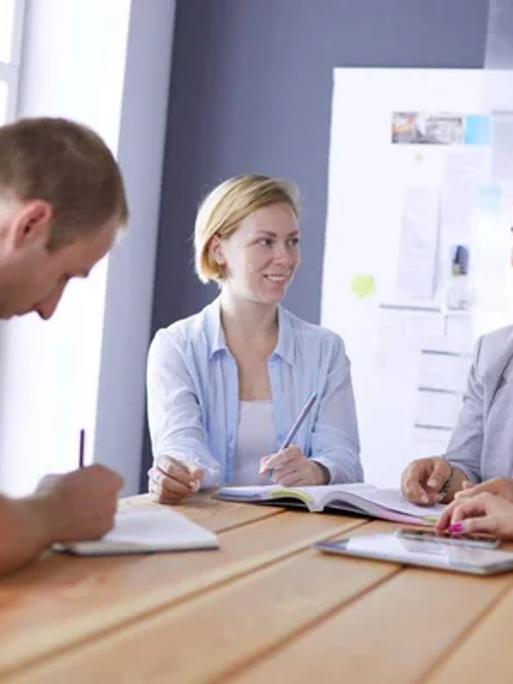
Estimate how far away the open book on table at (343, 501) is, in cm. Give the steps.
Edge pixels: (222, 487), (441, 513)
Physical size ~ 36.0 cm
Size in pixels = sqrt((441 - 222)**2 + (513 - 487)**2) = 221 px
Focal length ~ 1130 px
Depth = focal length * physical size / size in pixels = 1130 * 36.0 / 221 = 184.1 cm
